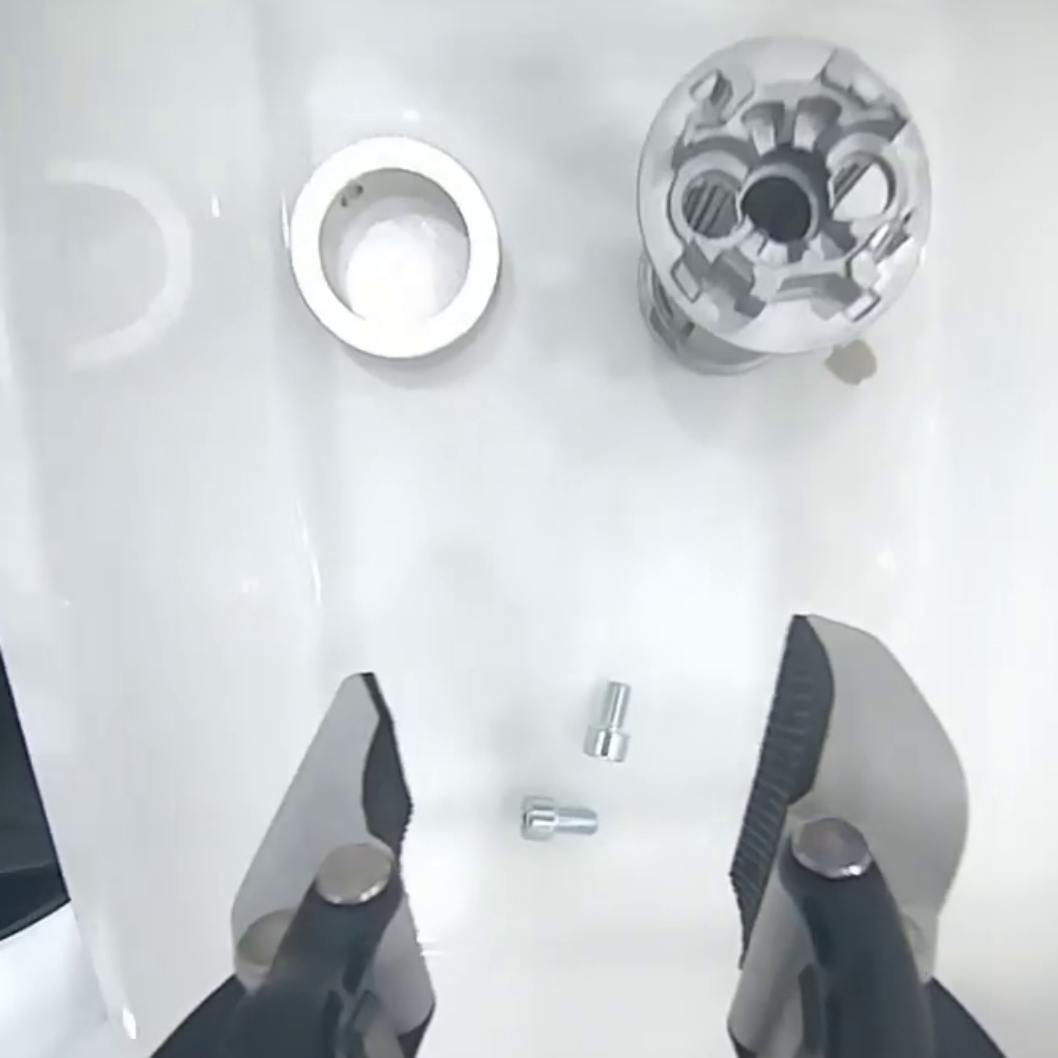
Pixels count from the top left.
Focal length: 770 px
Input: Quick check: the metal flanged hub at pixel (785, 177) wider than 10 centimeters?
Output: no
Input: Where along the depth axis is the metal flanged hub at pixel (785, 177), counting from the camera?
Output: 14.9 centimeters
